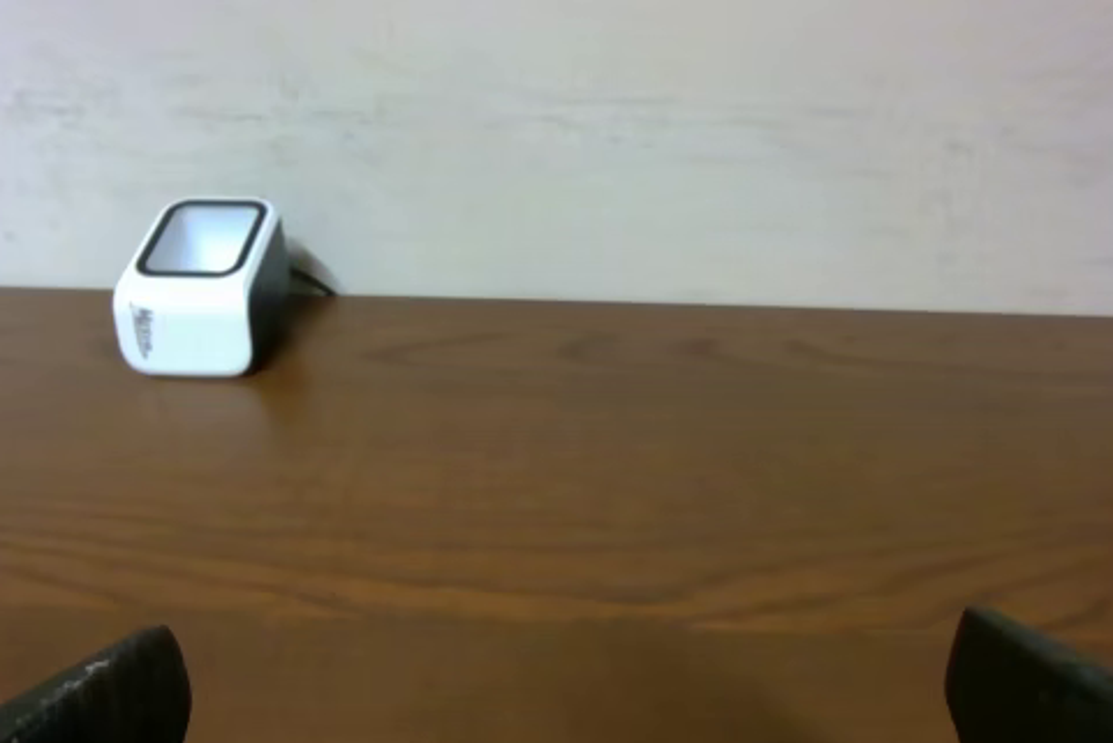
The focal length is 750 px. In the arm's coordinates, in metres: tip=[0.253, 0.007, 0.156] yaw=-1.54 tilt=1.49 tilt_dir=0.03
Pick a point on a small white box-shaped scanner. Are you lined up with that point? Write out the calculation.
Small white box-shaped scanner: at (204, 281)
Going straight down, the gripper lands: below the image
Error right in the image ≈ -0.218 m
Error up in the image ≈ 0.384 m
Image right, in the arm's axes = (cos(yaw), sin(yaw)) = (cos(-1.54), sin(-1.54)) = (0.031, -1.000)
Image up, in the arm's axes = (-sin(yaw), cos(yaw)) = (1.000, 0.031)
Move = error right × image right + error up × image up = -0.218 × (0.031, -1.000) + 0.384 × (1.000, 0.031) = (0.377, 0.230) m
New position = tip + move = (0.253, 0.007) + (0.377, 0.230) = (0.630, 0.237) m
Length of the move = √(0.377² + 0.230²) = 0.442 m
Lined up (within 0.02 m)? 0.442 ≥ 0.02, so no
